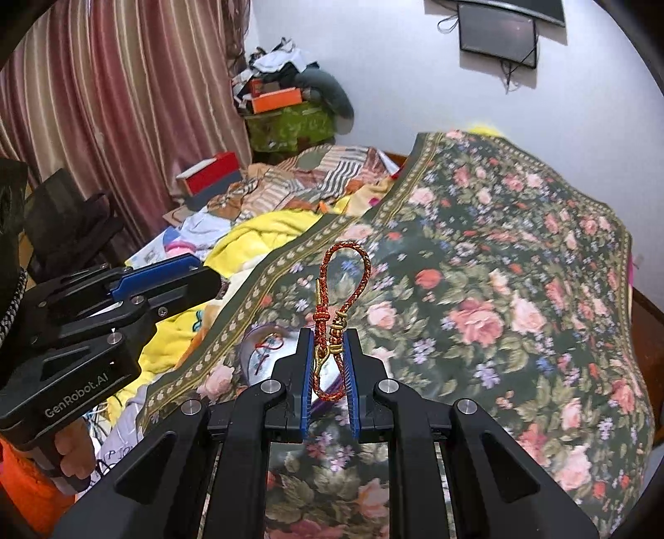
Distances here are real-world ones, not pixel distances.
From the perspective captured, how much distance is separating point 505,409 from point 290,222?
1.476ft

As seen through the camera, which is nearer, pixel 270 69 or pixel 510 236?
pixel 510 236

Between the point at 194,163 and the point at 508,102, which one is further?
the point at 194,163

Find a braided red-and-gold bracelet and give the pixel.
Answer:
[344, 290]

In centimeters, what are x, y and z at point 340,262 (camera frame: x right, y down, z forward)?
(2.2, -1.5, 32.4)

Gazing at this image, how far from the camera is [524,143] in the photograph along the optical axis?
898 mm

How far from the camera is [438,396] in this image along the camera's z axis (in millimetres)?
206

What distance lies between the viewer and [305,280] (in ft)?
1.02

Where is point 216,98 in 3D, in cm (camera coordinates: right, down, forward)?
(-70.8, -116.8, 129.9)

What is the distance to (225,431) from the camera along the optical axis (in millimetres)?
61

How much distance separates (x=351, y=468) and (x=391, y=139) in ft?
5.53

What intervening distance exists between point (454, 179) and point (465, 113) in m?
0.94

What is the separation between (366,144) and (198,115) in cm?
116.2

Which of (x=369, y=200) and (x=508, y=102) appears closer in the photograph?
(x=369, y=200)

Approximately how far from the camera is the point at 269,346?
0.23 m

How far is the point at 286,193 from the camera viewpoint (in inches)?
31.33

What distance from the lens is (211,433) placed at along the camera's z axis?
61 mm

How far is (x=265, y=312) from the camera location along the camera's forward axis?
0.972 ft
